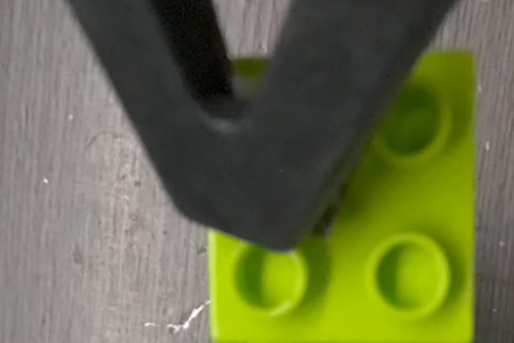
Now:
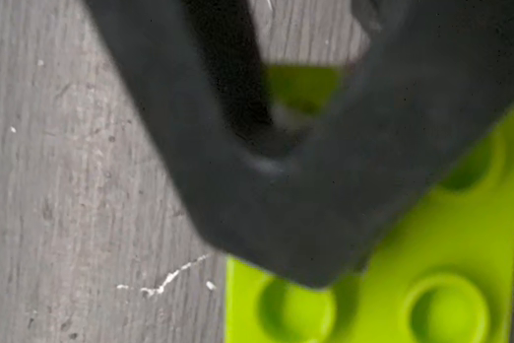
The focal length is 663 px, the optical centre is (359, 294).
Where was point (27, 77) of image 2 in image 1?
[58, 131]
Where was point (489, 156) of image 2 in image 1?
moved
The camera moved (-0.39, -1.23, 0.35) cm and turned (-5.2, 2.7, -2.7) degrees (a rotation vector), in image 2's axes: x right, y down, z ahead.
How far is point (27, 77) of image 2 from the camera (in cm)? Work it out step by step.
In image 1: (58, 131)
Lens distortion: small, but non-square pixels can throw off triangulation
Estimated depth ~ 21.2 cm
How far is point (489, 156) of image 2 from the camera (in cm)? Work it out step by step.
In image 1: it moved, so can't triangulate
Estimated depth ~ 7.3 cm
